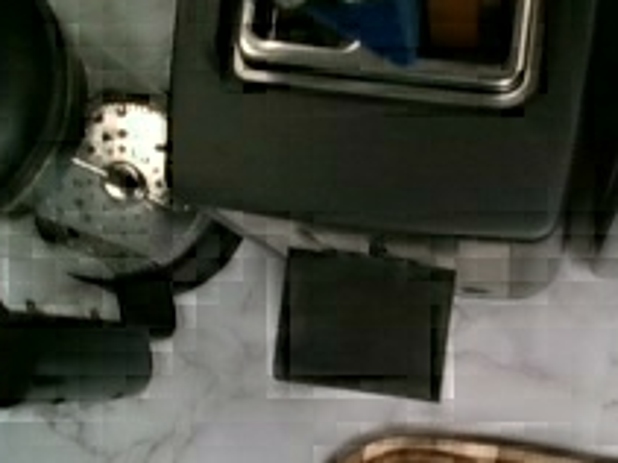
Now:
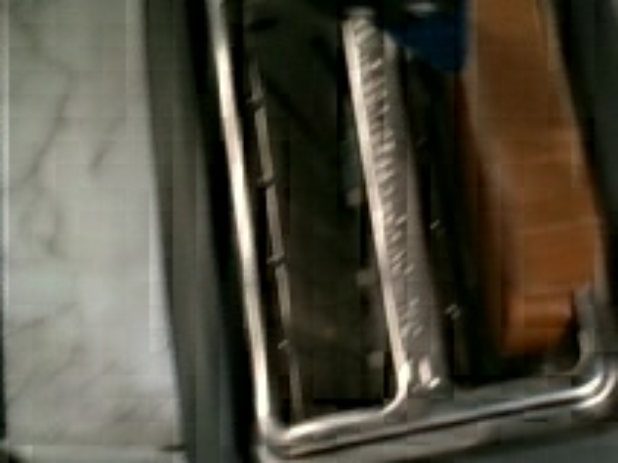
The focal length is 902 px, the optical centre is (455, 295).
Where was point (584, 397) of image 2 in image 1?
[499, 90]
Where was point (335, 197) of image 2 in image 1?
out of view
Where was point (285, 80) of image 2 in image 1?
out of view
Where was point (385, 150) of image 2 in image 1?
out of view
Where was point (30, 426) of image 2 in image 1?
hidden
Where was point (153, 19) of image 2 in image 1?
out of view
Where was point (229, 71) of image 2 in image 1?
out of view
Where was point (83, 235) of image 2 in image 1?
out of view
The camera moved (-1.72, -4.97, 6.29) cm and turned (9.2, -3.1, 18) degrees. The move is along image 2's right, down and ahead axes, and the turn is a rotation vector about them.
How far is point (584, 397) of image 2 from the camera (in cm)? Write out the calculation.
In image 1: (499, 90)
Lens distortion: small
With the camera's turn undone = (499, 90) rotated by (-9.2, 3.1, -18) degrees = (504, 225)
Parallax in y = 225 − 397 = -172 px
Pixels from centre = 225 − 295 = -70 px
Depth = (focal length × move down − pixels from centre × move ahead) / parallax = (902 × (-4.97) − (-70) × 6.29) / (-172) = (-4482.94 − (-440.3)) / (-172) = -4042.64 / (-172) = 23.5 cm
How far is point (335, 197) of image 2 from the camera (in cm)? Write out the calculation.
In image 1: out of view, so can't triangulate
Estimated depth ≈ 36.3 cm
